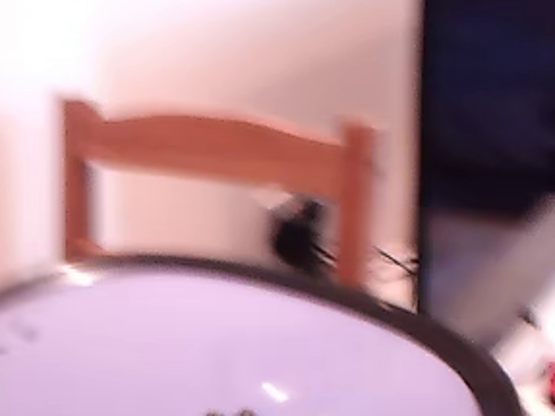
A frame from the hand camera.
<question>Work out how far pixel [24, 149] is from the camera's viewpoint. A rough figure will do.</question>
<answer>84 centimetres</answer>
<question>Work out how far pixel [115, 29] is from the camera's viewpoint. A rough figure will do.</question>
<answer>91 centimetres</answer>
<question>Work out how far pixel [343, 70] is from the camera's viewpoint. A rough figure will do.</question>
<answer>128 centimetres</answer>
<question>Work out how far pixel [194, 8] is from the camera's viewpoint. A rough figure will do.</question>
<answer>100 centimetres</answer>
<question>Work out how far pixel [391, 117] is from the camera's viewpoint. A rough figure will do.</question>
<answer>142 centimetres</answer>
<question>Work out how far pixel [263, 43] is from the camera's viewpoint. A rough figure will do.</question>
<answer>112 centimetres</answer>
